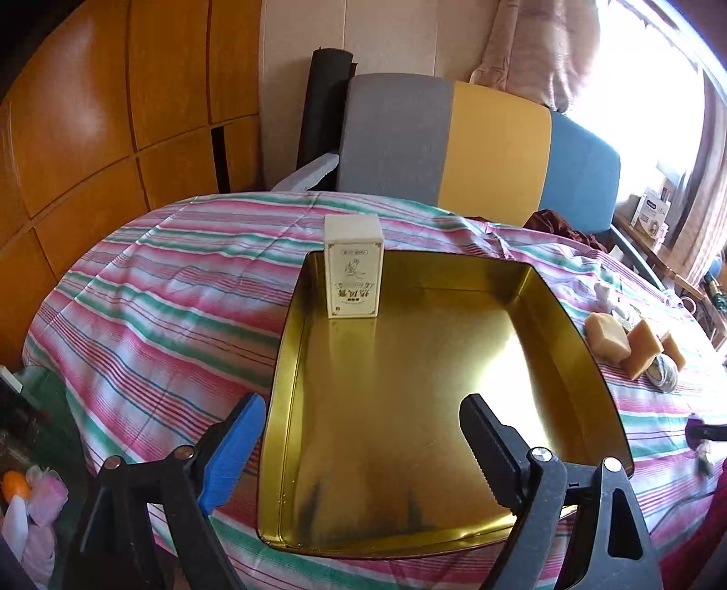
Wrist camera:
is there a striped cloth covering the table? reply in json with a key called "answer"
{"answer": "yes"}
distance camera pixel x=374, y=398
About 228 mm.
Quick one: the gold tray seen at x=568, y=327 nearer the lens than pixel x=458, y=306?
Yes.
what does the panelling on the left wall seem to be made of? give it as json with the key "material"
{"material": "wood"}
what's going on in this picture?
a gripper is reaching over a shiny gold tray with a small white box in it, on a table with a striped cloth, with a chair and a bright window behind.
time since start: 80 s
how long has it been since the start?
it's been 80 seconds since the start.
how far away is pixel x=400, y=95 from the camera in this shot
About 748 mm.
